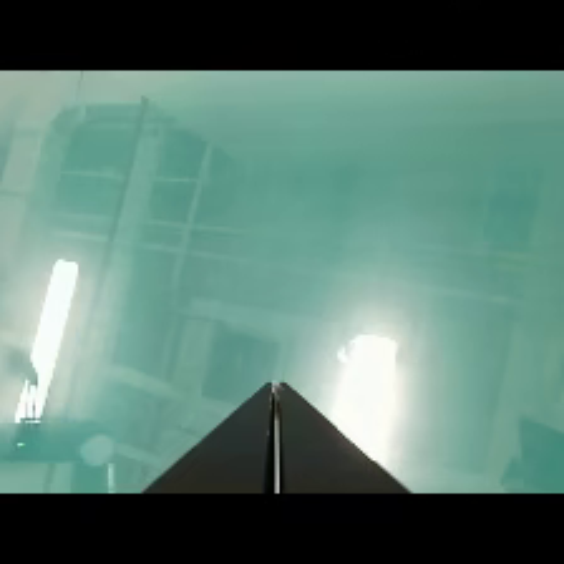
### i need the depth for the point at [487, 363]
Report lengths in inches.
I'd estimate 14.2 inches.

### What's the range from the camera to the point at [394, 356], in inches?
It's roughly 15.3 inches from the lens.

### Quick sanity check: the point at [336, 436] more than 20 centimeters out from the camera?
No.

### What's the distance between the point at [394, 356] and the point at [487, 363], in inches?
approx 2.3 inches

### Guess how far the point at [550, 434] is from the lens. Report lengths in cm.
Roughly 33.7 centimeters from the viewpoint.

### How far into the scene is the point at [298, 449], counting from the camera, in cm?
That's 13.3 centimeters.

